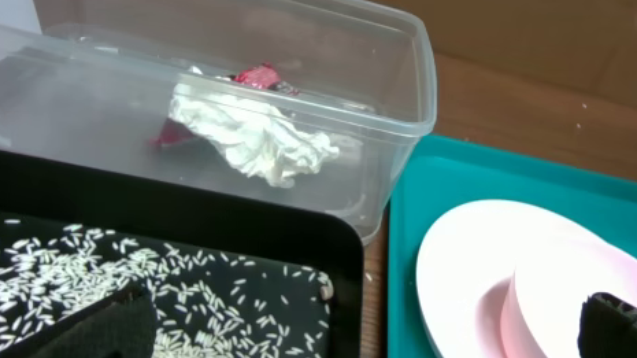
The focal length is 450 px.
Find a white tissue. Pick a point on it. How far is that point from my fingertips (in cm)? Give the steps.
Where the fingertips would meet: pixel (365, 310), depth ≈ 9.5 cm
White tissue: pixel (266, 150), depth ≈ 27.4 cm
Forward = object depth - fingertip depth = 27.4 - 9.5 = 17.9 cm
Right of the fingertips ≈ -6.3 cm
Down from the fingertips ≈ -3.6 cm
Distance = sqrt(forward^2 + right^2 + down^2) = sqrt(17.9^2 + (-6.3)^2 + (-3.6)^2) = 19.3 cm
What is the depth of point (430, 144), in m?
0.409
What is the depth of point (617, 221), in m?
0.407
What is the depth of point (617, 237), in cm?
38.8
